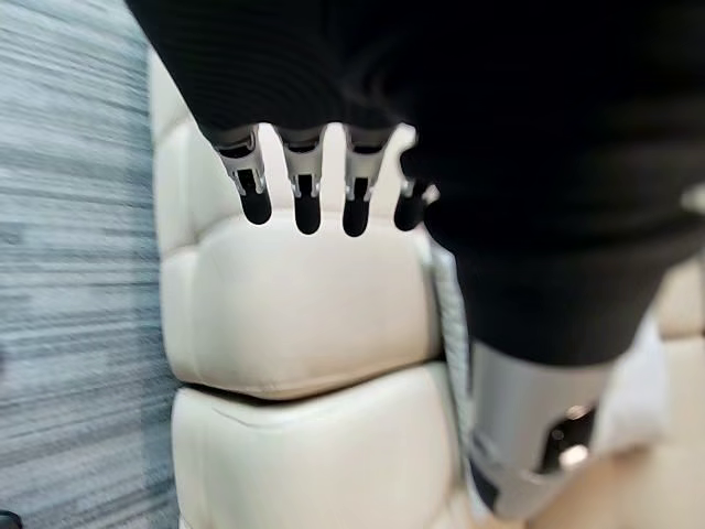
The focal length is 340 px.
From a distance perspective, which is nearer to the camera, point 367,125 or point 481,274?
point 481,274

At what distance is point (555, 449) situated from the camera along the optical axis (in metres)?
0.065

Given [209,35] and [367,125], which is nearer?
[209,35]

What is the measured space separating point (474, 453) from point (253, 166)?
127mm

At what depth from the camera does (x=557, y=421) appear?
6.2cm

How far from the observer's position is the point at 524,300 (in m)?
0.055

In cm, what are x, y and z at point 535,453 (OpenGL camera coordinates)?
(3.3, -3.2, -6.6)

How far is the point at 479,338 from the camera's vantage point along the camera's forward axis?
0.064m

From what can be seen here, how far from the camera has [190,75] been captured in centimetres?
7.6

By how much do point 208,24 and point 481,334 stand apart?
7.4 centimetres

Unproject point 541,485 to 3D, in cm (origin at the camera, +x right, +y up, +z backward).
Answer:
(3.7, -4.1, -7.1)

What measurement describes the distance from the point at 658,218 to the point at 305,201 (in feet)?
0.456

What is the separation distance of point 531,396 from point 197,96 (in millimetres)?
97

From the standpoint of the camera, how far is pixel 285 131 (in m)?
0.097

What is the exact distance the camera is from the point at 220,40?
0.065 metres

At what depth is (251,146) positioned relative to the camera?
0.393 ft

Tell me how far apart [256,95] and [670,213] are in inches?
3.26

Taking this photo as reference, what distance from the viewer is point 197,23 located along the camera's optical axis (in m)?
0.062

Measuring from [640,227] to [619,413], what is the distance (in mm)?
846

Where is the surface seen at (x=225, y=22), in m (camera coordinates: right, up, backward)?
(-0.024, 0.046, -0.061)
